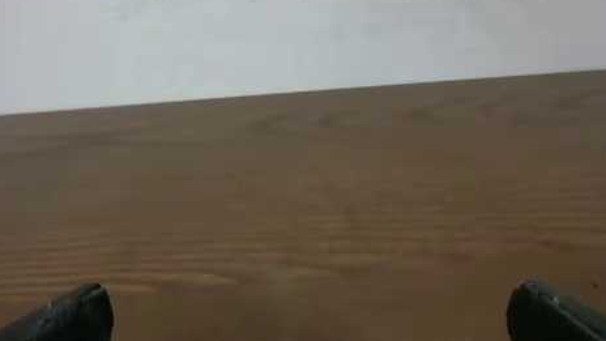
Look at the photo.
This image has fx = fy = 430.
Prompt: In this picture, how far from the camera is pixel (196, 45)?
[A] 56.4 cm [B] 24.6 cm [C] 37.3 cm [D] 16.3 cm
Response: A

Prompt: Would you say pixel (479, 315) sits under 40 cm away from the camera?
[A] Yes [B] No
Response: A

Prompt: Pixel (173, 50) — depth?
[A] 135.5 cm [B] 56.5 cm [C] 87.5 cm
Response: B

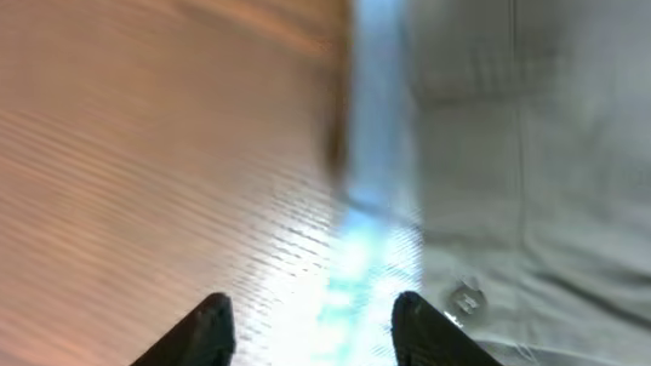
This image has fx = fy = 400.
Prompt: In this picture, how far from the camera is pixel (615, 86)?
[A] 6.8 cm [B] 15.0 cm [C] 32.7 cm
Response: B

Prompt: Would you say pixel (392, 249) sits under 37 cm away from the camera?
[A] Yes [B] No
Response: A

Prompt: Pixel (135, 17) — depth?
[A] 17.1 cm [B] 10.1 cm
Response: A

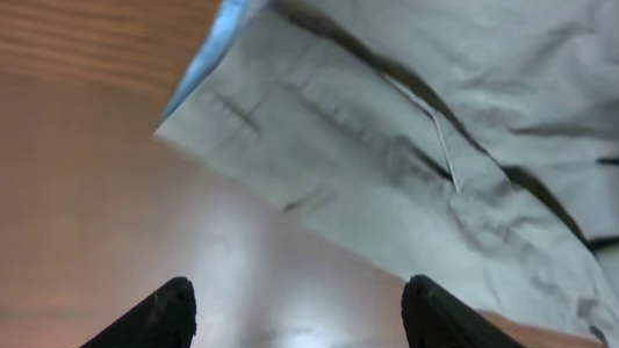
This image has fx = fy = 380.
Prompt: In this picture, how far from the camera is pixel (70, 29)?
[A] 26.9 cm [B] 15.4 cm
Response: A

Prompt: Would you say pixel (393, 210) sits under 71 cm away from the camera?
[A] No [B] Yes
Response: B

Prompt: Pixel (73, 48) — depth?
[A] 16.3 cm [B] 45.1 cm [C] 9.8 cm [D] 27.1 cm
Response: D

